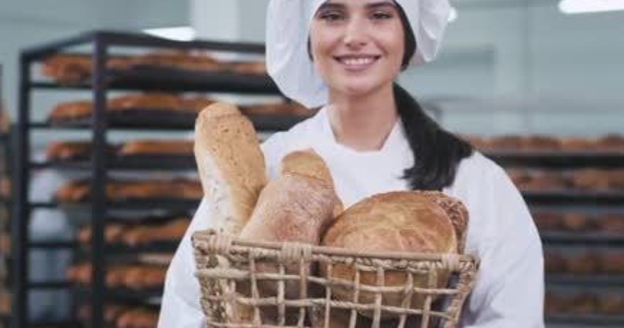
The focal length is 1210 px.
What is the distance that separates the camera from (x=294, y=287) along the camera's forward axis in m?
1.29

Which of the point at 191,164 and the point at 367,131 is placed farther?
the point at 191,164

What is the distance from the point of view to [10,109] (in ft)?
30.7

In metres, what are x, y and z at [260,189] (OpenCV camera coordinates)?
(-0.06, 0.03, 1.47)

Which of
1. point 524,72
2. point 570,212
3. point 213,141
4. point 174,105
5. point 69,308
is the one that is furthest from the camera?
point 69,308

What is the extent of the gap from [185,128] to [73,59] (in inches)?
21.4

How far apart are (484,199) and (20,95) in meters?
3.76

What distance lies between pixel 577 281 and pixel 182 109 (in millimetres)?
2286

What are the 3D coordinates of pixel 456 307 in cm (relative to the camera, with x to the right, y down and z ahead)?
(16, 16, 134)

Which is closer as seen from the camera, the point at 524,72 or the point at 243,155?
the point at 243,155

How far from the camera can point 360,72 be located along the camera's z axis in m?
1.53

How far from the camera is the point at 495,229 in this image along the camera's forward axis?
153 centimetres

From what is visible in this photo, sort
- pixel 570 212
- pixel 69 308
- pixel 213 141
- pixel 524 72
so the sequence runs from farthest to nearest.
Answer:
pixel 69 308, pixel 524 72, pixel 570 212, pixel 213 141

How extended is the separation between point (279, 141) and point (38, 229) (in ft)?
27.4

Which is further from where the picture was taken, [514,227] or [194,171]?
[194,171]

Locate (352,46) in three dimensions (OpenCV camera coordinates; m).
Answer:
(0.05, -0.15, 1.51)

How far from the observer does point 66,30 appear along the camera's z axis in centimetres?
970

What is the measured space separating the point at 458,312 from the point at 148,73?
3.47 metres

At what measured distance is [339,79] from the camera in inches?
60.6

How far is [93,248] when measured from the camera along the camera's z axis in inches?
178

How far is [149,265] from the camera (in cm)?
492

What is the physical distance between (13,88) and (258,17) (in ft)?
10.7

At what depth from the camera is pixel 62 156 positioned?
4967 mm
